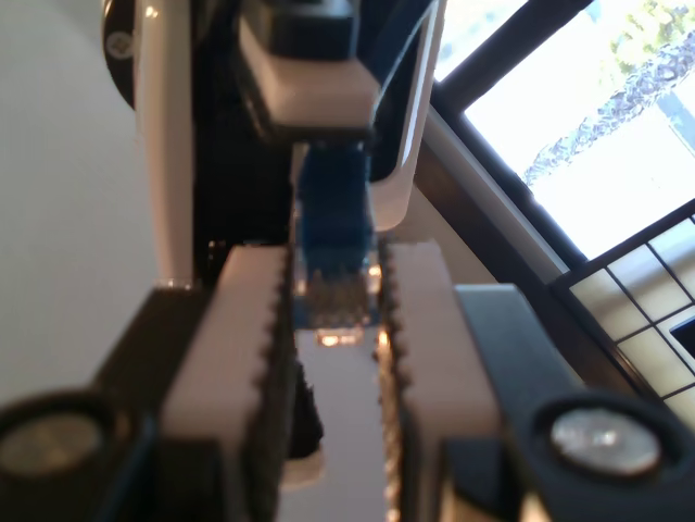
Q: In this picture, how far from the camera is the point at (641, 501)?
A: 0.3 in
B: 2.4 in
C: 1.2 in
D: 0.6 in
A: B: 2.4 in
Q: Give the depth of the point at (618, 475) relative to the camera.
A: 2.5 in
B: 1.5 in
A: A: 2.5 in
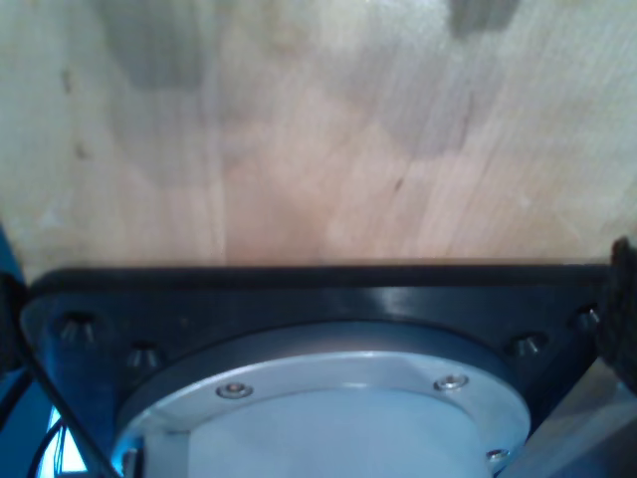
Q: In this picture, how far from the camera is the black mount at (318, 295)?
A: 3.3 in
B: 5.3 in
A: B: 5.3 in
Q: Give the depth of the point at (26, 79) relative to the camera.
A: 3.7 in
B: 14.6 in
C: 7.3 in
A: A: 3.7 in
